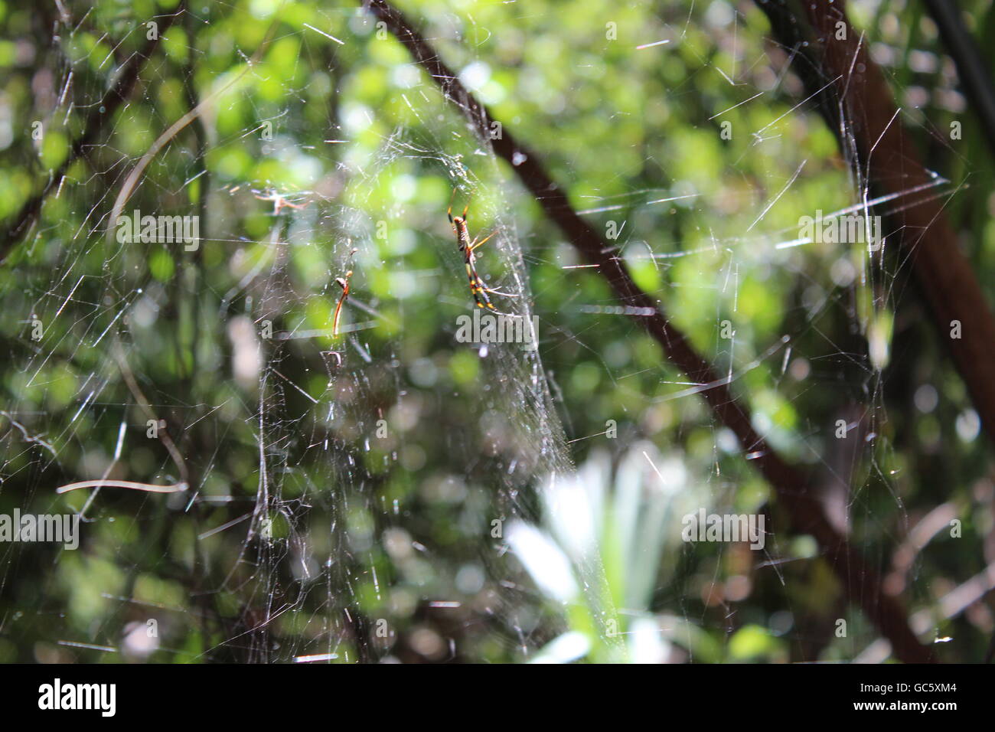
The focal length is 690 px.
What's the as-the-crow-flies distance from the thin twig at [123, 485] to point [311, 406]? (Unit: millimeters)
I get 118 millimeters.
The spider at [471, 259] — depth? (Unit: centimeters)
It's about 39.3 centimeters away.
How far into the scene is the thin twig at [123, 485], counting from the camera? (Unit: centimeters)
The thin twig at [123, 485] sits about 39.1 centimeters away.
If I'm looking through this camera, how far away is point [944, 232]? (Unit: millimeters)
Approximately 385 millimeters.
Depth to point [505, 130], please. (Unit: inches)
Maybe 15.4 inches.
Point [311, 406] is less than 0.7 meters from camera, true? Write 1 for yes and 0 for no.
1
